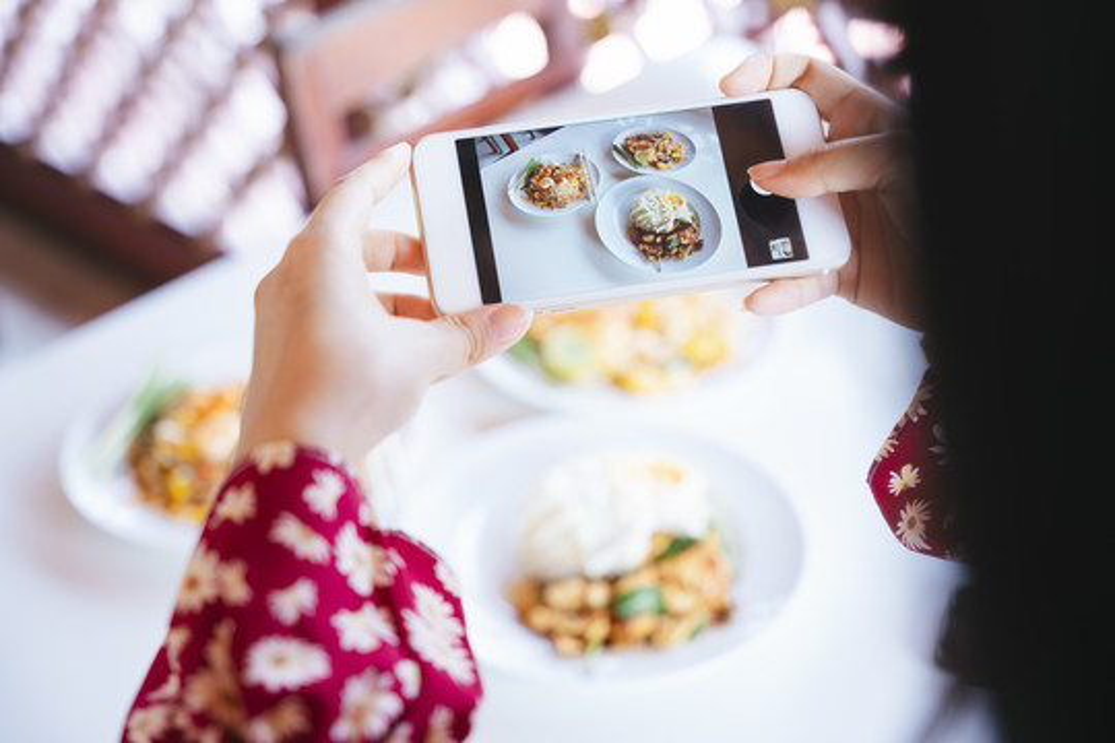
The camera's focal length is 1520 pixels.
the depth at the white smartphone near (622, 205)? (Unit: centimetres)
About 49.2 centimetres.
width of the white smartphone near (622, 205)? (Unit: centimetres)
About 5.8 centimetres.
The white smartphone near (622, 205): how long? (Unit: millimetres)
About 135 millimetres.
